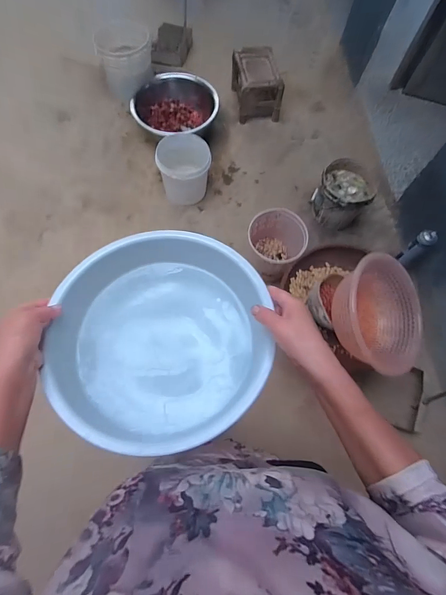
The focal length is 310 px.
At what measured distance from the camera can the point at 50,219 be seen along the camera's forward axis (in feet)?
5.337

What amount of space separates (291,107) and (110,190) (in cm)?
133.9

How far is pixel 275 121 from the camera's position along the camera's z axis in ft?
5.992

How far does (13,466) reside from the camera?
34.6 cm

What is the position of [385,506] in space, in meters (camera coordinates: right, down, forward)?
(0.180, 0.231, 0.347)

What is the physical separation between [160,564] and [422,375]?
1430 mm

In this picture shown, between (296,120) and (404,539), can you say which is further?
(296,120)

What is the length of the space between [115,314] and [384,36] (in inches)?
81.30

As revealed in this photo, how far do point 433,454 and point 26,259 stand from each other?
203.0 cm

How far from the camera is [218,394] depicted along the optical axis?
46.7cm

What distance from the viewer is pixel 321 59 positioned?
80.23 inches

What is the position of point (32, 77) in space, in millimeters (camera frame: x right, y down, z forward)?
(-1169, -1351, 1922)

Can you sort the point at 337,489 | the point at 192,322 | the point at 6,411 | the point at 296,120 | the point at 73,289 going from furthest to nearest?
the point at 296,120
the point at 192,322
the point at 73,289
the point at 6,411
the point at 337,489

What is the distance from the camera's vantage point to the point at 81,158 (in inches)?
70.62

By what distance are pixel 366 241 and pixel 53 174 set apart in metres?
1.754

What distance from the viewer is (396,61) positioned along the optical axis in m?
1.734

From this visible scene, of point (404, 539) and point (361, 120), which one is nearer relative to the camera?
point (404, 539)

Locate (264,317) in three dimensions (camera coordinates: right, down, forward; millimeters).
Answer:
(54, 27, 410)

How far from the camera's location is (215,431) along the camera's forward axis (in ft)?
1.263

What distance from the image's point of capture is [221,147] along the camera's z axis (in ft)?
5.764

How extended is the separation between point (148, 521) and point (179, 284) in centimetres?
37.0

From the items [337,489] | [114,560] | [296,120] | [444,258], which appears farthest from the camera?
[296,120]

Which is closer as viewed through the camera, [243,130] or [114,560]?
[114,560]
